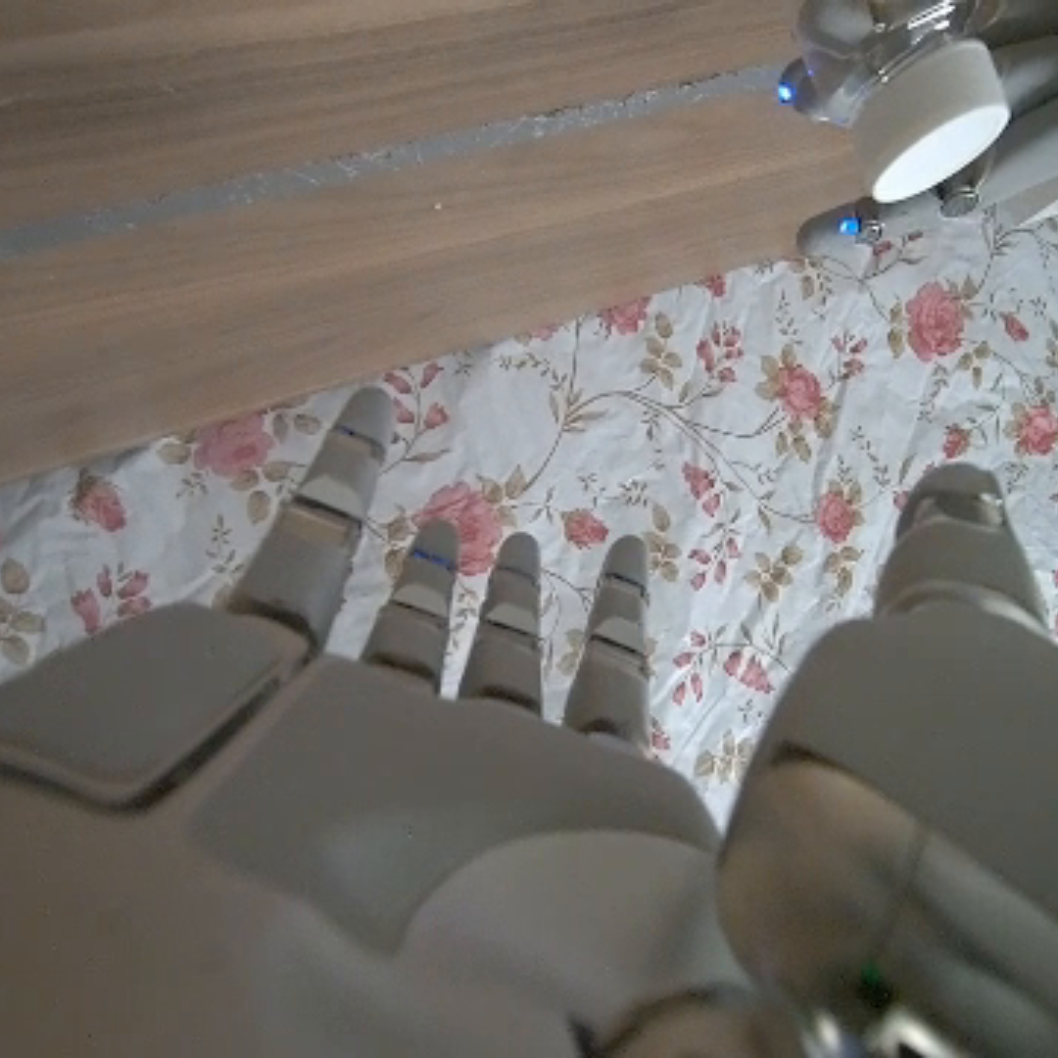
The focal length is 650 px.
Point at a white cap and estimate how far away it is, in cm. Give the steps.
Position in the image: (938, 116)
Endpoints: (900, 74), (958, 170)
Apparent size = √((958 − 900)² + (170 − 74)²) = 112 px
Actual size ≈ 3.1 cm
Distance from the camera = focal length × actual size ÷ apparent size = 650 × 3.1 ÷ 112 = 18.0 cm
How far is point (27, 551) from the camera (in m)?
0.488
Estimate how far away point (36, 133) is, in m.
0.237
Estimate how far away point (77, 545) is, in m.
0.499
